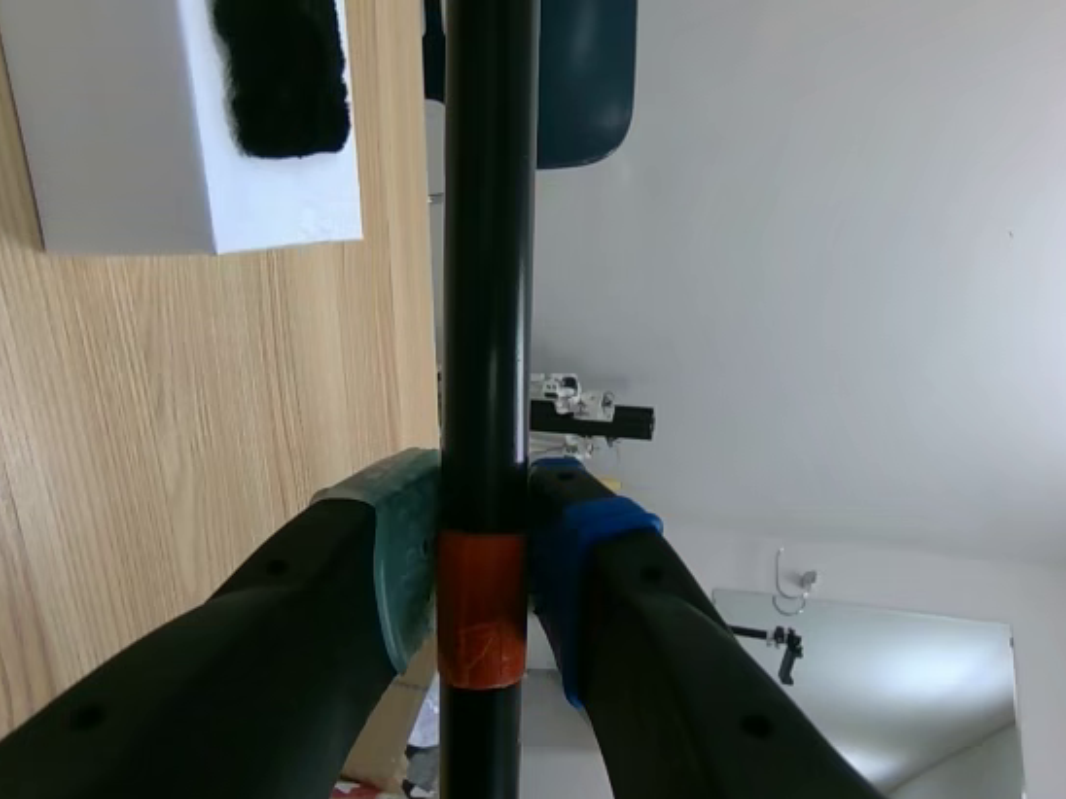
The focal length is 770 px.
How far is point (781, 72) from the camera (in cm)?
121.7
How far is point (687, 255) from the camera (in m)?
1.58
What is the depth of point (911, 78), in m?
1.18
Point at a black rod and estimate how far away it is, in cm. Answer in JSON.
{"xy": [491, 255], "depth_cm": 10.8}
